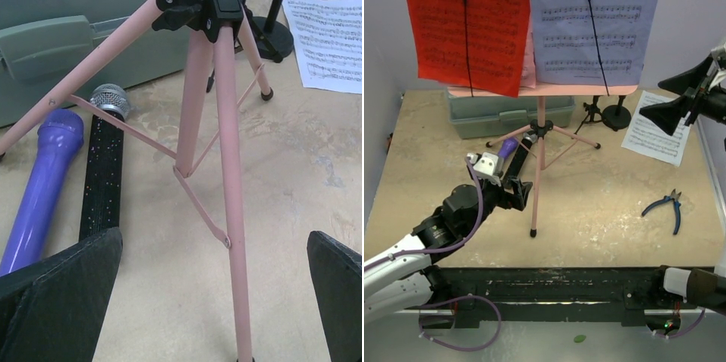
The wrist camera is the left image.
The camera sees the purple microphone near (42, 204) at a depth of 36 centimeters.
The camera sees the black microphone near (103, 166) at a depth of 39 centimeters.
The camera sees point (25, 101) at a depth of 42 centimeters.
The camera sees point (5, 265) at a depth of 33 centimeters.
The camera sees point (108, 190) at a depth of 37 centimeters.
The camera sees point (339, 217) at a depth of 41 centimeters.
